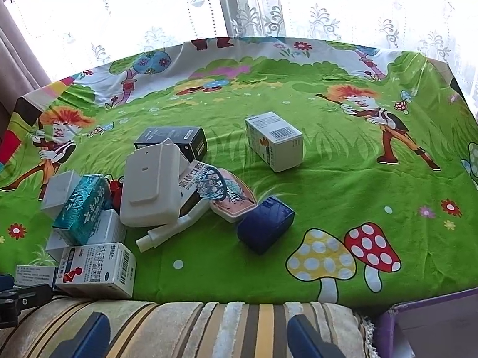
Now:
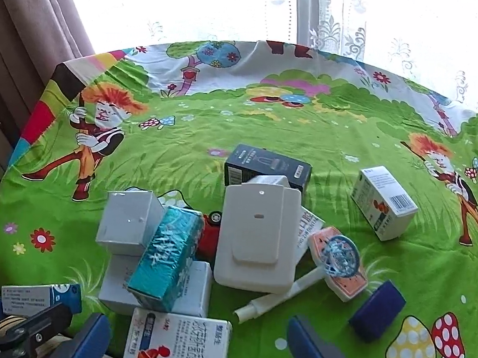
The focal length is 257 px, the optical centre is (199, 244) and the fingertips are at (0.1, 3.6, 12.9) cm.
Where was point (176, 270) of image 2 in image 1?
[81, 211]
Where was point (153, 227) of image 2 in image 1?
[72, 190]
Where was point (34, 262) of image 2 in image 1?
[11, 248]
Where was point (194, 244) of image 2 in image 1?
[98, 196]
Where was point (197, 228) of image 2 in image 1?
[100, 185]
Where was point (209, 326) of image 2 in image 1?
[106, 247]
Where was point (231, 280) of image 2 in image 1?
[131, 218]
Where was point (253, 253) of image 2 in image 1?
[142, 195]
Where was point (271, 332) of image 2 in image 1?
[170, 257]
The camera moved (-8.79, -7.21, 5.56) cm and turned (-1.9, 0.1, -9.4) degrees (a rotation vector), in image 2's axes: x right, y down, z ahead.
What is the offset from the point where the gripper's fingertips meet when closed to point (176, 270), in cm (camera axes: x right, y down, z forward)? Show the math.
In image 1: (81, 211)
Lens distortion: too large to triangulate
Estimated depth ≈ 16.2 cm
Right of the camera = (x − centre x) × depth ÷ focal length = (176 − 199) × 16.2 ÷ 257 = -1.4 cm
Down from the camera = (y − centre y) × depth ÷ focal length = (270 − 244) × 16.2 ÷ 257 = 1.6 cm
Offset = (right, down, depth) − fingertips = (-1.4, 1.6, 16.2) − (0.1, 3.6, 12.9) = (-1.5, -2.0, 3.3) cm
Between the fingers? no
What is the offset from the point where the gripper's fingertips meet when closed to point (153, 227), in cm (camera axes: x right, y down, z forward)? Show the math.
In image 1: (72, 190)
Lens distortion: too large to triangulate
Estimated depth ≈ 19.1 cm
Right of the camera = (x − centre x) × depth ÷ focal length = (153 − 199) × 19.1 ÷ 257 = -3.4 cm
Down from the camera = (y − centre y) × depth ÷ focal length = (227 − 244) × 19.1 ÷ 257 = -1.3 cm
Offset = (right, down, depth) − fingertips = (-3.4, -1.3, 19.1) − (0.1, 3.6, 12.9) = (-3.5, -4.9, 6.2) cm
Between the fingers? no
